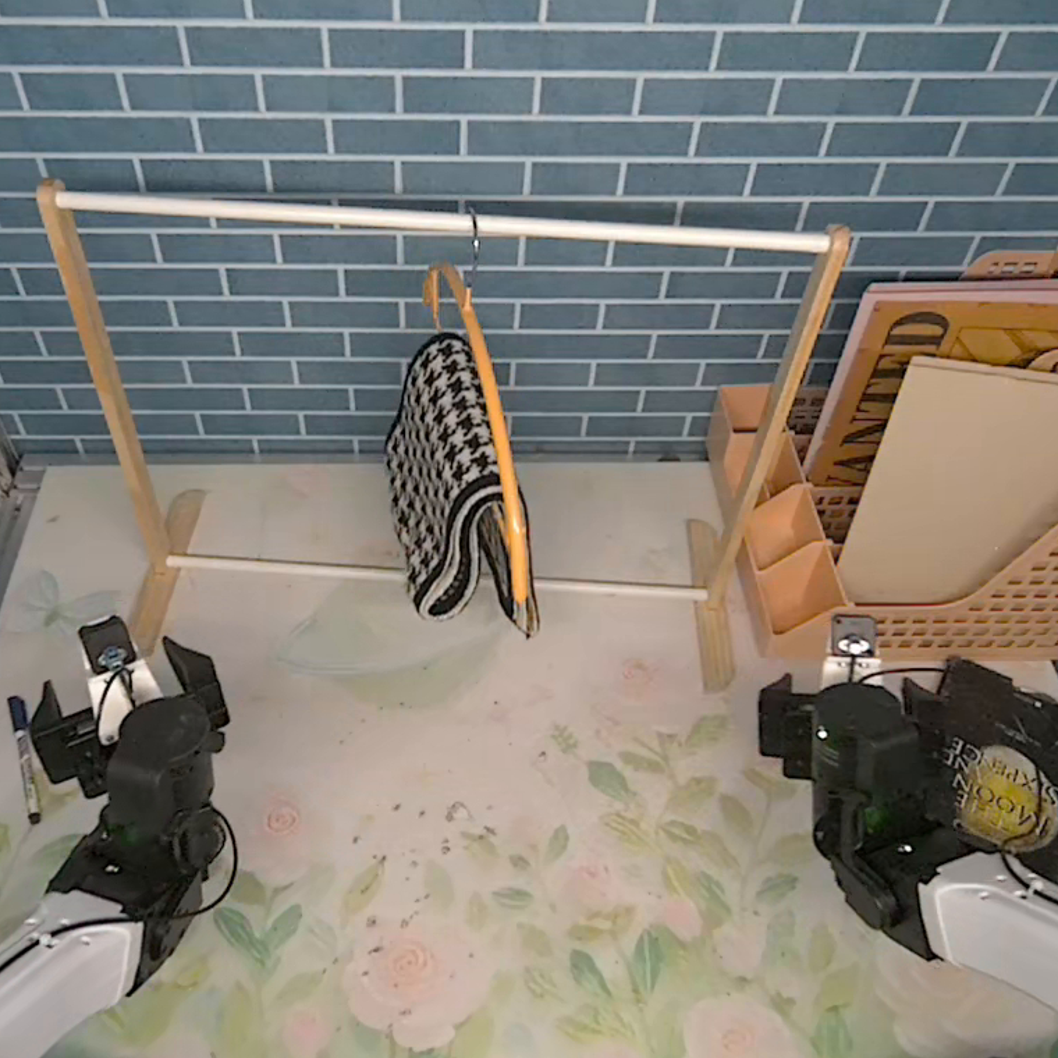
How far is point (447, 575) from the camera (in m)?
0.892
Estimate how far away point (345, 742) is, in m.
0.988
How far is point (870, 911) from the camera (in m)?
0.662
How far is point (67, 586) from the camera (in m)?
1.109
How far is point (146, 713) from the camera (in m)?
0.668
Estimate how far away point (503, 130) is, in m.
0.951
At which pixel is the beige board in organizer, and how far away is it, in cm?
(983, 451), 92.8 cm
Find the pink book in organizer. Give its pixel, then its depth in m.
(895, 325), 0.973 m
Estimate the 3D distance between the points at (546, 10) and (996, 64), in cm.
40.6
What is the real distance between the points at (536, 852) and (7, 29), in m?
0.855
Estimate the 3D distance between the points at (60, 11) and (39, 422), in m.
0.496
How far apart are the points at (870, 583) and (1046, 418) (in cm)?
21.4
